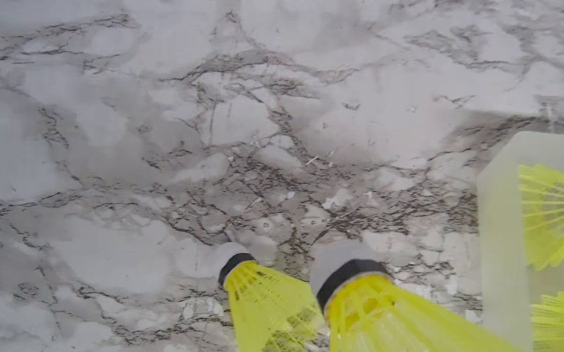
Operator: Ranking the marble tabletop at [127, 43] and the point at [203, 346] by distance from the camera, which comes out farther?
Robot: marble tabletop at [127, 43]
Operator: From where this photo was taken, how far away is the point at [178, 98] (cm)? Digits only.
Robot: 31
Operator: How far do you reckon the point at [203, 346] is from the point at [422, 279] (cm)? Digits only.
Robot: 15
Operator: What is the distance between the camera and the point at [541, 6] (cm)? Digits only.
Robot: 33
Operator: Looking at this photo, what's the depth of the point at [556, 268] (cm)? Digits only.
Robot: 24
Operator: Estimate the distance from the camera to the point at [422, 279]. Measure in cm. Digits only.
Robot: 25
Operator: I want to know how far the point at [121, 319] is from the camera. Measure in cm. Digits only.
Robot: 25
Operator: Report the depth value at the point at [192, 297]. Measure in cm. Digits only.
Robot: 26
